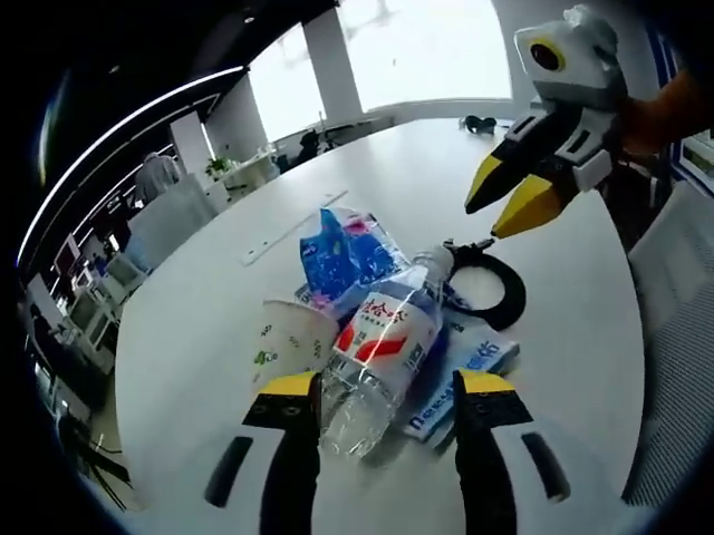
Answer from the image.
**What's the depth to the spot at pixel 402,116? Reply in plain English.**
Depth: 2.19 metres.

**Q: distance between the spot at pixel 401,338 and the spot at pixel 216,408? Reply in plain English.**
Looks like 0.22 metres.

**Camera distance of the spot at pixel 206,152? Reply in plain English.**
The spot at pixel 206,152 sits about 3.77 metres away.

